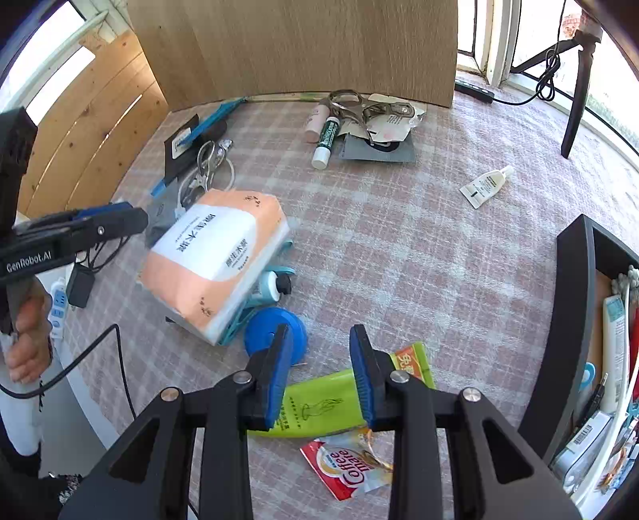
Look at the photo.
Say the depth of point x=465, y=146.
~8.1 in.
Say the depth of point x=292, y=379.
~7.0 in.
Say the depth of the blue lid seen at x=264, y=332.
~7.1 in.
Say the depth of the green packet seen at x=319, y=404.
~6.1 in.
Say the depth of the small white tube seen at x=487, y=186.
~7.1 in.
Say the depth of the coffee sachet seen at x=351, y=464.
~5.5 in.
